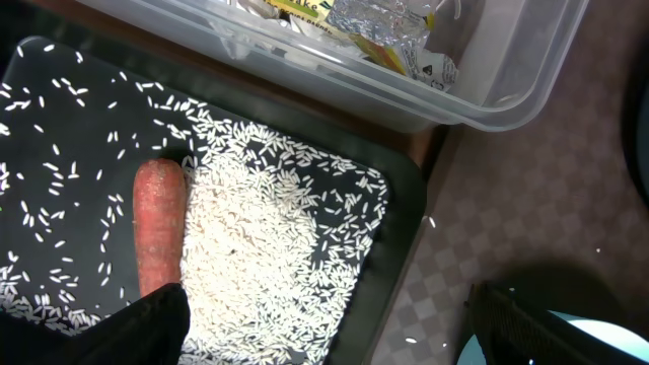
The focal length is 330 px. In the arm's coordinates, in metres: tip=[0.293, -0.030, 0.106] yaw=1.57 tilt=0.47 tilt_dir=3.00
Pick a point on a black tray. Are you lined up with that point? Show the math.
Black tray: at (25, 21)
Spot straight below the gripper: (312, 239)
Error right in the image ≈ -0.172 m
Error up in the image ≈ 0.131 m
Image right, in the arm's axes = (cos(yaw), sin(yaw)) = (cos(1.57), sin(1.57)) = (0.001, 1.000)
Image up, in the arm's axes = (-sin(yaw), cos(yaw)) = (-1.000, 0.001)
Move = error right · image right + error up · image up = -0.172 · (0.001, 1.000) + 0.131 · (-1.000, 0.001) = (-0.131, -0.172) m
Target = tip + move = (0.293, -0.030) + (-0.131, -0.172) = (0.162, -0.202) m
Length of the move = √((-0.131)² + (-0.172)²) = 0.216 m
Lined up (within 0.02 m)? 0.216 ≥ 0.02, so no
